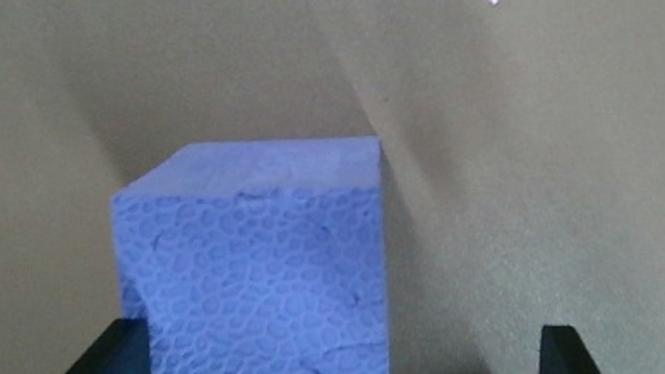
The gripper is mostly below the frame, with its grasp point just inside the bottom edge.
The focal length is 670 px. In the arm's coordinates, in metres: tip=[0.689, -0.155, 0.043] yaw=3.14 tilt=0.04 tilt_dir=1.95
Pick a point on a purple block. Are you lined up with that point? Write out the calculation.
Purple block: pixel (251, 241)
Where the gripper would land: (345, 358)
Error right in the picture ≈ -0.019 m
Error up in the picture ≈ 0.036 m
Picture right, in the arm's axes = (cos(yaw), sin(yaw)) = (cos(3.14), sin(3.14)) = (-1.000, 0.002)
Picture up, in the arm's axes = (-sin(yaw), cos(yaw)) = (-0.002, -1.000)
Move = error right · picture right + error up · picture up = -0.019 · (-1.000, 0.002) + 0.036 · (-0.002, -1.000) = (0.019, -0.036) m
New position = tip + move = (0.689, -0.155) + (0.019, -0.036) = (0.708, -0.191) m
Length of the move = √(0.019² + (-0.036)²) = 0.041 m
Lined up (within 0.02 m)? 0.041 ≥ 0.02, so no
